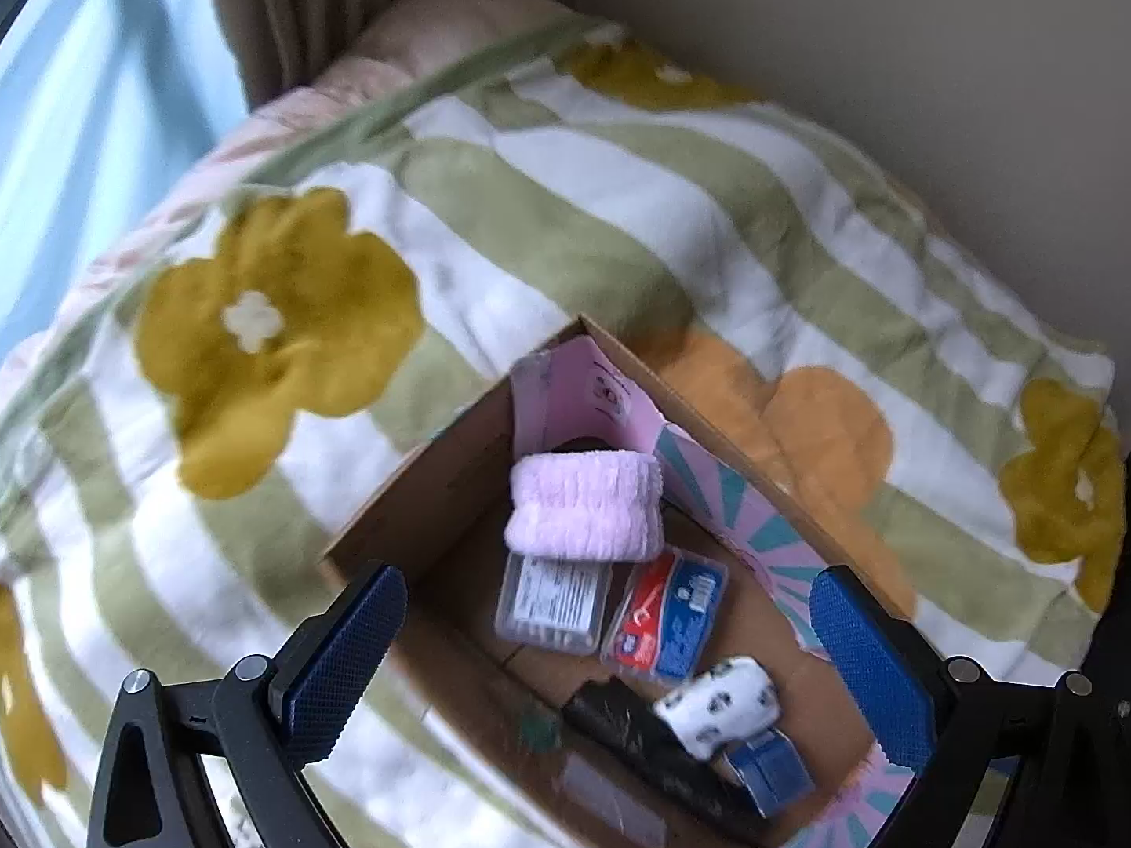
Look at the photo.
For this image, determine the depth of the fluffy pink roll at (580, 507). Use cm. 22 centimeters
If I'm looking through this camera, how far away is the cardboard box at (437, 521) in cm? 24 centimeters
width of the fluffy pink roll at (580, 507) in cm? 7 centimeters
